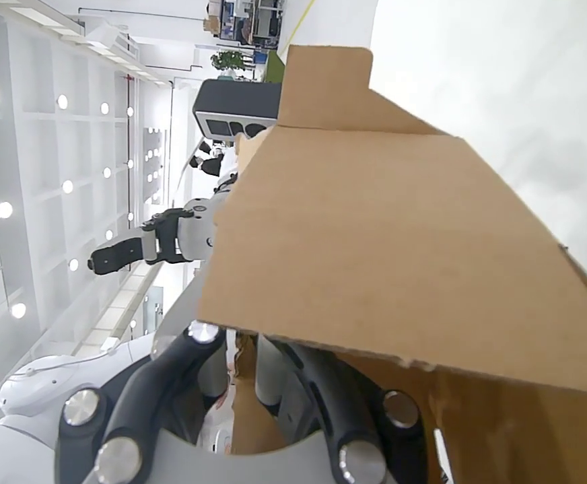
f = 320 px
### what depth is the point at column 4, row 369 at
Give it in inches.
Its depth is about 143.9 in.

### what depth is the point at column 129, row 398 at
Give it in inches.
Its depth is about 2.5 in.

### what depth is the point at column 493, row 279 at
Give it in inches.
Its depth is about 2.6 in.

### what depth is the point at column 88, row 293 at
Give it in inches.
Its depth is about 205.5 in.

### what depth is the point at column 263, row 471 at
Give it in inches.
Its depth is about 2.2 in.

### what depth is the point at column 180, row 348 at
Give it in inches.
Its depth is about 3.1 in.

